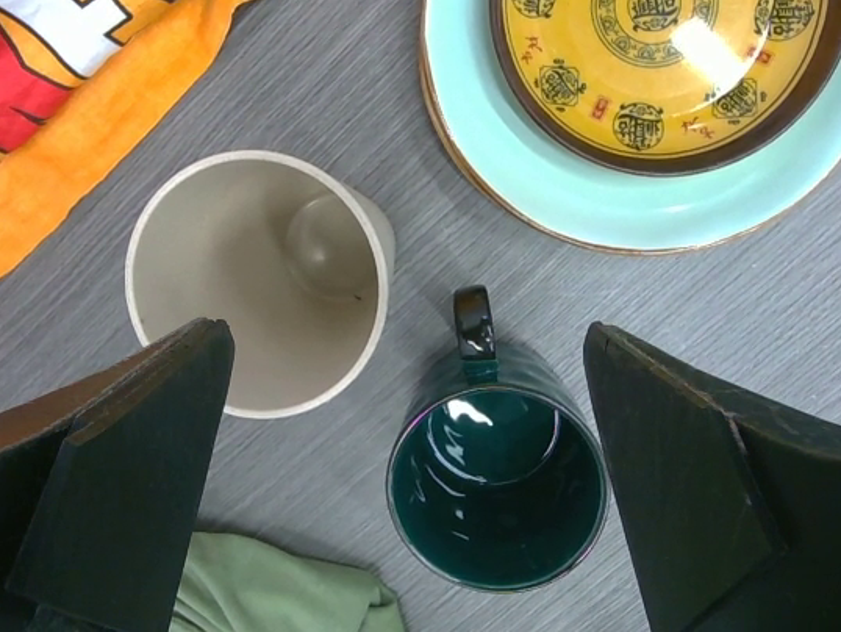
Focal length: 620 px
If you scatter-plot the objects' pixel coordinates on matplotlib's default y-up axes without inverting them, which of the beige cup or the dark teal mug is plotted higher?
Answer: The dark teal mug.
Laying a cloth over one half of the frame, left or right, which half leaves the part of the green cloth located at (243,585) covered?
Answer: Left.
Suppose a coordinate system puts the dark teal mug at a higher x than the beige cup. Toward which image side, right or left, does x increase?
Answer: Right.
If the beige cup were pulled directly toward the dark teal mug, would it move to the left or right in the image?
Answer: Right.
